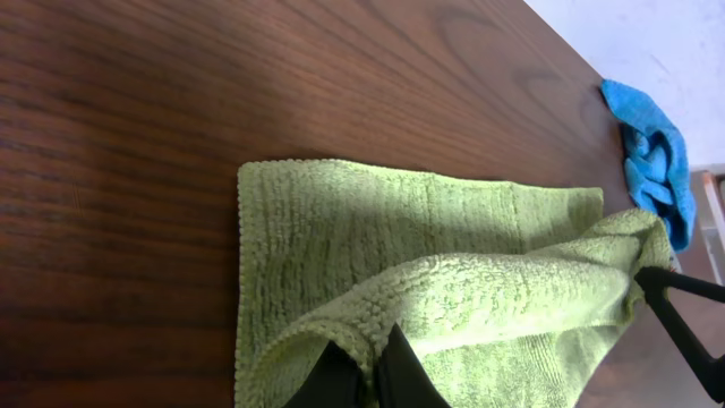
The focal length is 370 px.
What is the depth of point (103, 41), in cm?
10.8
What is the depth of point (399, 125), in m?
0.187
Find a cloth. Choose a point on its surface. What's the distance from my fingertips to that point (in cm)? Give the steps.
Where the fingertips would meet: pixel (361, 334), depth ≈ 9.5 cm
Cloth: pixel (655, 162), depth ≈ 43.8 cm
Forward = object depth - fingertip depth = 43.8 - 9.5 = 34.3 cm
Right of the fingertips ≈ 35.0 cm
Down from the fingertips ≈ -8.4 cm
Total distance = sqrt(forward^2 + right^2 + down^2) = sqrt(34.3^2 + 35.0^2 + (-8.4)^2) = 49.7 cm
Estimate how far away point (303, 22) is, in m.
0.161
